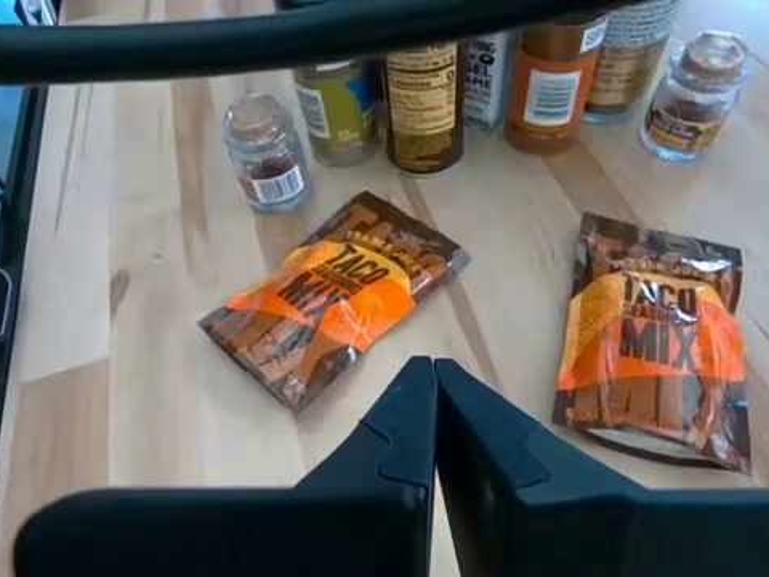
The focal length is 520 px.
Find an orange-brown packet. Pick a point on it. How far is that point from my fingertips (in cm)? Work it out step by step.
Where the fingertips would meet: at (435, 379), depth ~ 10.9 cm
Orange-brown packet: at (651, 387), depth ~ 21.3 cm
Forward = object depth - fingertip depth = 21.3 - 10.9 = 10.4 cm
Right of the fingertips ~ 9.9 cm
Down from the fingertips ~ 2.1 cm
Distance = sqrt(forward**2 + right**2 + down**2) = sqrt(10.4**2 + 9.9**2 + 2.1**2) = 14.5 cm
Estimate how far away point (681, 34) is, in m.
0.374
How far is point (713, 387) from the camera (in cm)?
21.5
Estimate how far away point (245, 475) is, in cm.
22.7
